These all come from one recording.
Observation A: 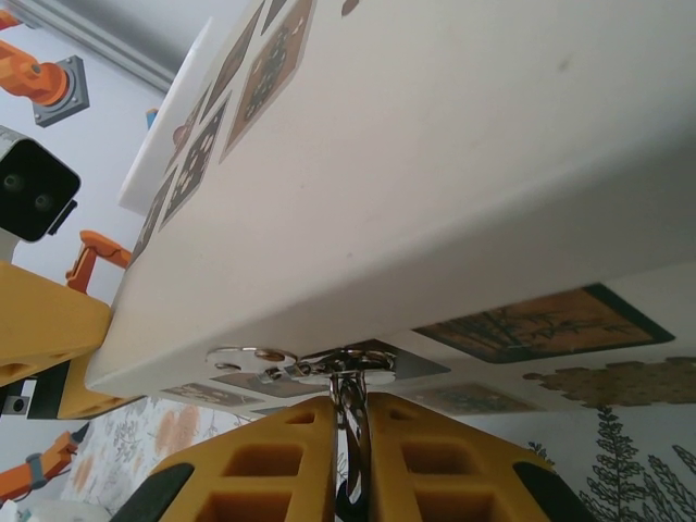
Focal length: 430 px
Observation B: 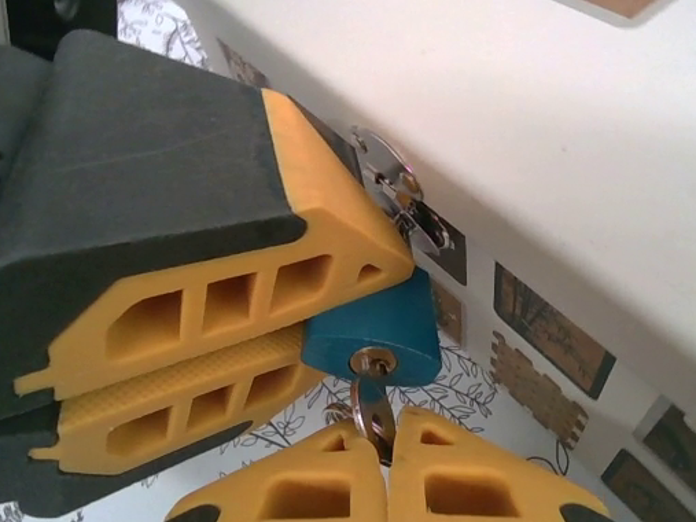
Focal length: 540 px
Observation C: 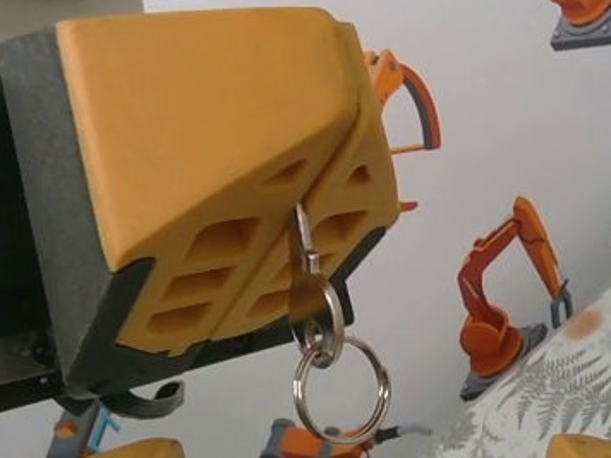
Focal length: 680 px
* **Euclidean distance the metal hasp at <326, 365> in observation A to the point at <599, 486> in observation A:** 0.063m
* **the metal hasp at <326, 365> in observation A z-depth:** 0.084m
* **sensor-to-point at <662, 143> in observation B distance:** 0.077m
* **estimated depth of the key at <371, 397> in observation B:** 0.093m
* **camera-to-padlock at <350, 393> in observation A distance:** 0.086m
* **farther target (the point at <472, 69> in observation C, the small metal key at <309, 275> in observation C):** The point at <472, 69> in observation C
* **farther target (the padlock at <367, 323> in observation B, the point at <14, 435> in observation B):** The padlock at <367, 323> in observation B
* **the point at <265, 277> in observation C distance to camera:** 0.113m
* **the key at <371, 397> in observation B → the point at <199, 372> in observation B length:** 0.029m
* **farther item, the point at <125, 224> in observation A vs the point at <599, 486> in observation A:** The point at <125, 224> in observation A
